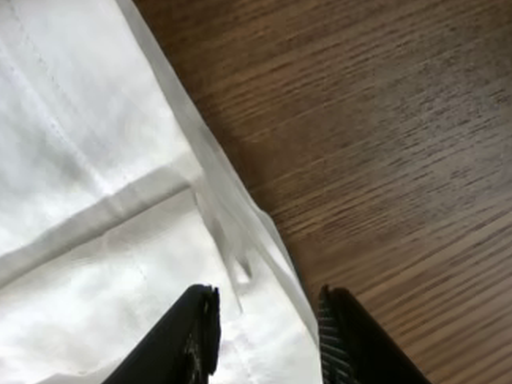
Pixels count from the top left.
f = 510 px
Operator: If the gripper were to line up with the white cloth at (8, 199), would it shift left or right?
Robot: left
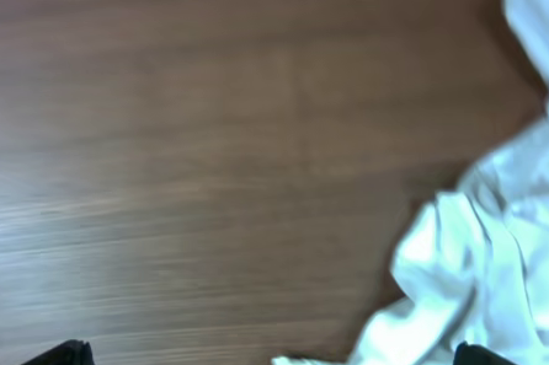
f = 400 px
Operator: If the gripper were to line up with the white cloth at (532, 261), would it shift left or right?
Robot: right
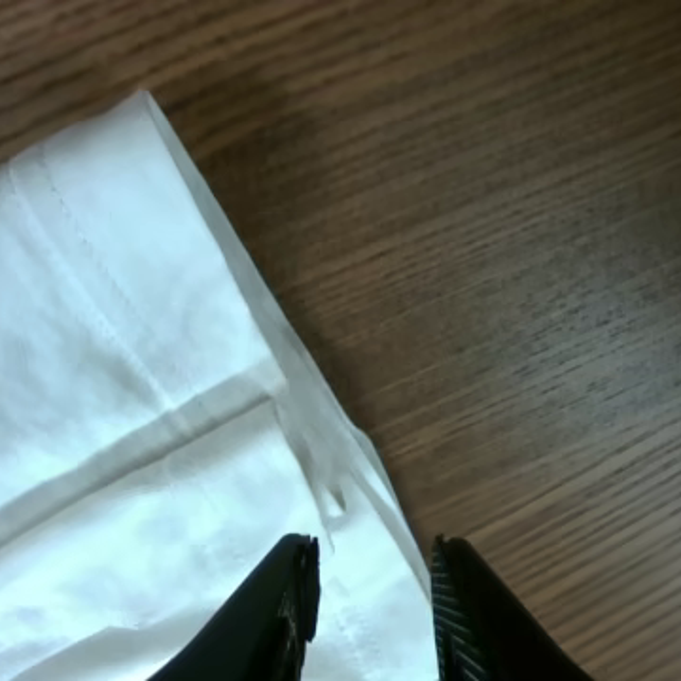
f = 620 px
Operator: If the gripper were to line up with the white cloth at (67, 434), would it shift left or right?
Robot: left
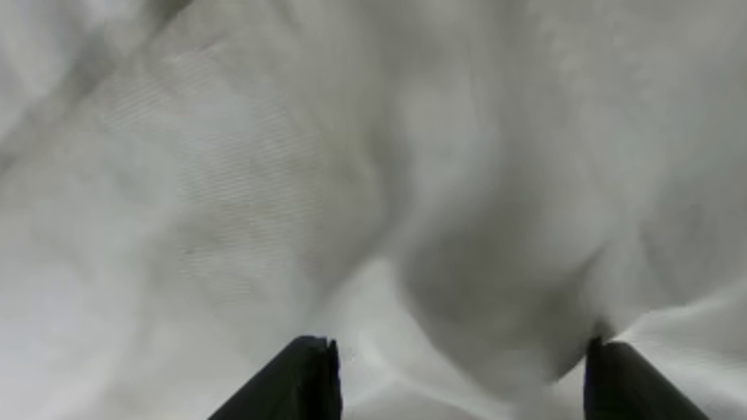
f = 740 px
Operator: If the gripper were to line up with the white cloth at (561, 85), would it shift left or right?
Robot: right
